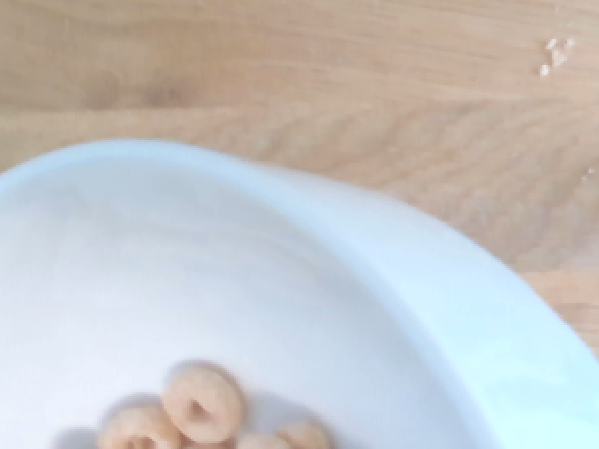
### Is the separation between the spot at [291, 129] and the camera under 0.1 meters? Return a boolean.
False

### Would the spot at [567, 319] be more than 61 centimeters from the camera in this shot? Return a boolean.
False

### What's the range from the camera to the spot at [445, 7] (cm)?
35 centimeters

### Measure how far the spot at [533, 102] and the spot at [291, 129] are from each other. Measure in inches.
3 inches

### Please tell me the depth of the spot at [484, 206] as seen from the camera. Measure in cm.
34 centimeters

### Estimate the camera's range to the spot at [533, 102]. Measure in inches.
14 inches

